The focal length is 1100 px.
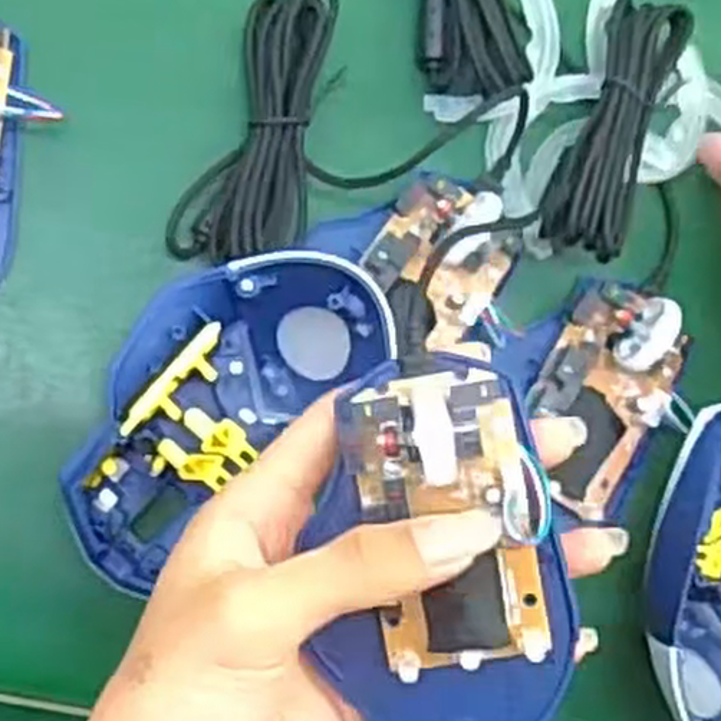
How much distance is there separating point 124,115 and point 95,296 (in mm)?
63

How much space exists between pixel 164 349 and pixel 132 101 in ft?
0.313

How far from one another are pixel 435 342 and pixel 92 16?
6.37 inches

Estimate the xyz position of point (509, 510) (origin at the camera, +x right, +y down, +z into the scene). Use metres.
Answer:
(0.039, 0.040, 0.295)

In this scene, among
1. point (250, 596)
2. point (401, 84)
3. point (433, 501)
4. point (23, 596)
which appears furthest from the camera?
point (401, 84)

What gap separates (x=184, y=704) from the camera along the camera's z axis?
25.9cm

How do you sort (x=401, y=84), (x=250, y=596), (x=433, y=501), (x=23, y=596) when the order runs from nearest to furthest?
(x=250, y=596) → (x=433, y=501) → (x=23, y=596) → (x=401, y=84)

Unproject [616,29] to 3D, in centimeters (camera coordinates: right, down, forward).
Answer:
(9.0, -11.7, 40.2)

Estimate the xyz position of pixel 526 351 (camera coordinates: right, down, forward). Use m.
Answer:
(0.059, -0.003, 0.402)

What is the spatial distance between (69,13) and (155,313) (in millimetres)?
116

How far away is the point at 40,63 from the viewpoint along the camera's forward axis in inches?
14.41

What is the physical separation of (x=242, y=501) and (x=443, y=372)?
0.065 metres

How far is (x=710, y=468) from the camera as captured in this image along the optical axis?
1.246 feet

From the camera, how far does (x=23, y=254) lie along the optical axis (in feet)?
1.184

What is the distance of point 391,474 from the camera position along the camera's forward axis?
11.90 inches

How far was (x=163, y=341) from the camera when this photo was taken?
1.094ft

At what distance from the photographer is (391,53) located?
15.71 inches

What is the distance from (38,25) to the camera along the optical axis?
0.367 meters

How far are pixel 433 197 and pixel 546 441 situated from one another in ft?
0.362

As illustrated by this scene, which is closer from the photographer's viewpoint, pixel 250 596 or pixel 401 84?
pixel 250 596

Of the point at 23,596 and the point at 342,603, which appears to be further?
the point at 23,596

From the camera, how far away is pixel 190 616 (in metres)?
0.268

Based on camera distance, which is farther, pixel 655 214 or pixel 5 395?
pixel 655 214
